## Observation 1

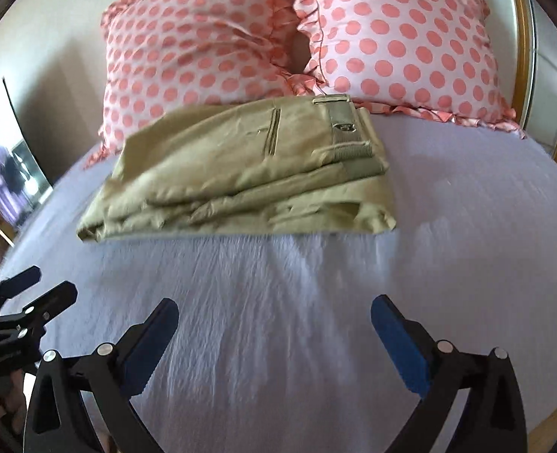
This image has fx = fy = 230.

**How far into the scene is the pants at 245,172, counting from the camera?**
Roughly 173 millimetres.

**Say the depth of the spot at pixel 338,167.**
Its depth is about 168 millimetres.

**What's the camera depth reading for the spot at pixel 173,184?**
Maybe 178 millimetres.

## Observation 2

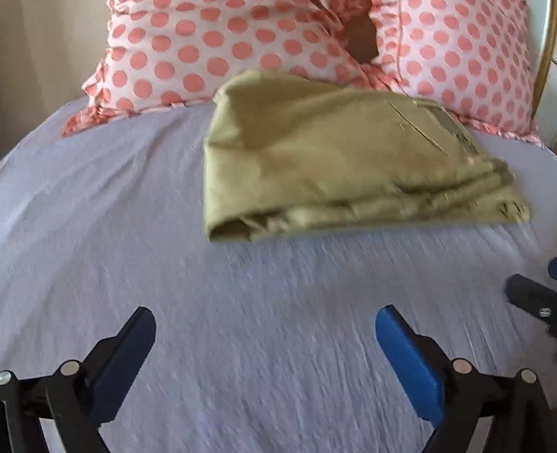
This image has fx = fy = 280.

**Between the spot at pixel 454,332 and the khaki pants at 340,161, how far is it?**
Best guess: 144 millimetres.

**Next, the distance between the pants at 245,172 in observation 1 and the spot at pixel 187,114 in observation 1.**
Close to 209 millimetres.

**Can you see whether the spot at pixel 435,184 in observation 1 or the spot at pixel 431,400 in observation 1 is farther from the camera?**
The spot at pixel 435,184 in observation 1, I'd say.

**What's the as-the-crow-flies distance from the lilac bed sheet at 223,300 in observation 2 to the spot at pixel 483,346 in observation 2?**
I'd say 170 millimetres.

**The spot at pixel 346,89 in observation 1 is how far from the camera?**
The spot at pixel 346,89 in observation 1 sits about 305 millimetres away.

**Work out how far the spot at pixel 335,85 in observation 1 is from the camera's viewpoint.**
Looks like 311 millimetres.

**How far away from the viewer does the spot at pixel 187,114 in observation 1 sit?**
299 millimetres or so.

